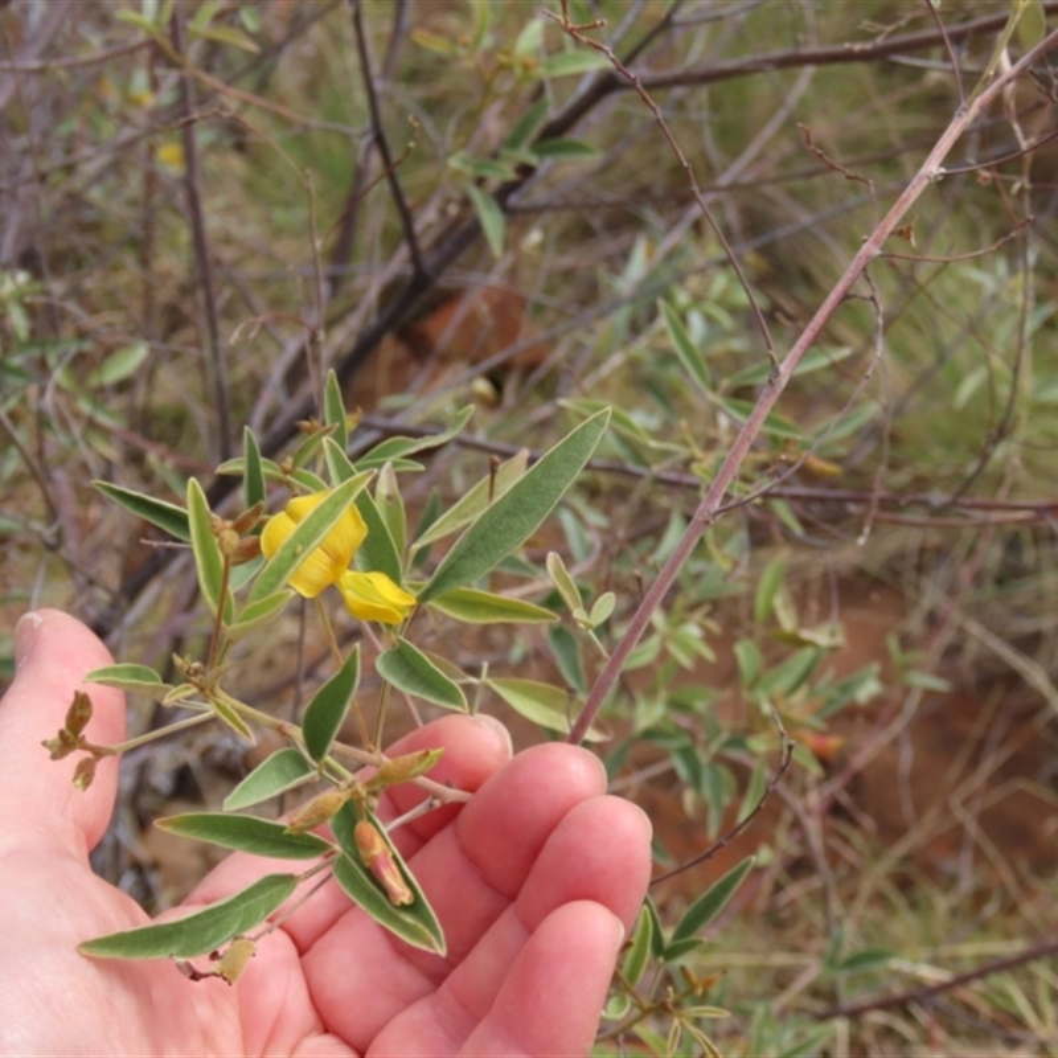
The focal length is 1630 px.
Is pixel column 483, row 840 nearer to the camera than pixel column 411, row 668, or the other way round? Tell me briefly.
Pixel column 411, row 668, I think.
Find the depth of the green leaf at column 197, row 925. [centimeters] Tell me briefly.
28.6 cm, roughly.
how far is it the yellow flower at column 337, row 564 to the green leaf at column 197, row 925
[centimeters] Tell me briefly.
Best guess: 6.8 cm.
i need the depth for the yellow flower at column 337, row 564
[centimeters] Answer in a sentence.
The yellow flower at column 337, row 564 sits about 28.2 cm away.
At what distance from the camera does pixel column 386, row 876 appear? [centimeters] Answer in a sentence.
It's 27.9 cm away.
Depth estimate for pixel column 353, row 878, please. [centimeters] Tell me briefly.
Approximately 28.5 cm.
